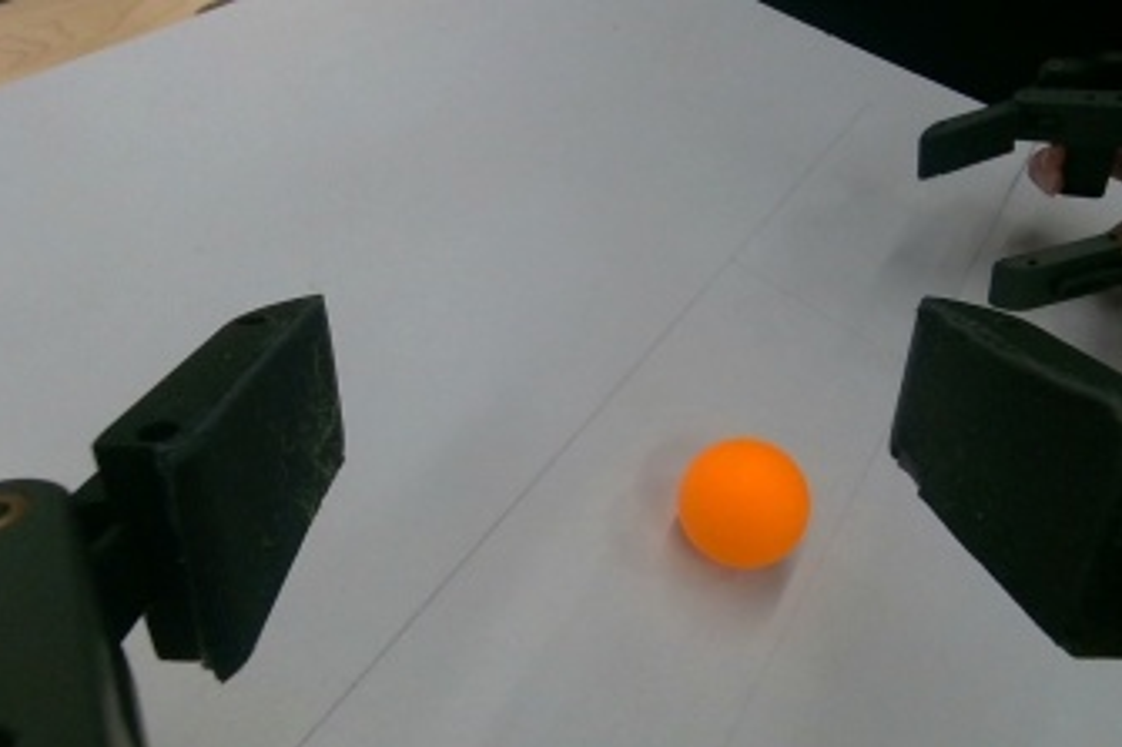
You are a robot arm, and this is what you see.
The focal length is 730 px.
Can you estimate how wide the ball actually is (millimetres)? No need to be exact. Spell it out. Thirty-nine millimetres
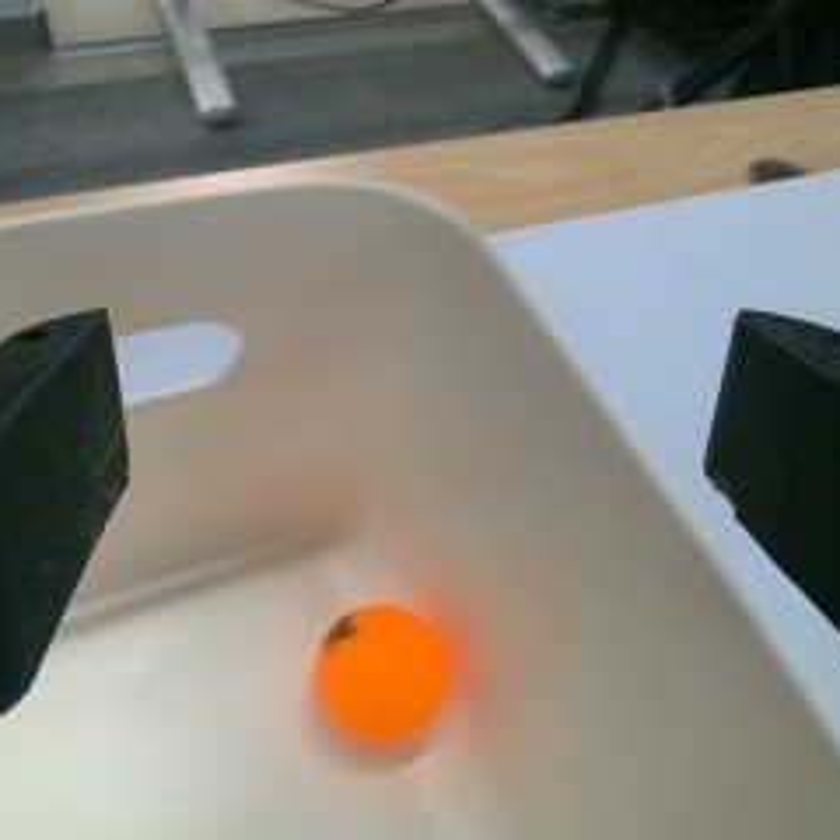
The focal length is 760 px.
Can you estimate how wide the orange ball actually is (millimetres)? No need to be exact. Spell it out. Forty millimetres
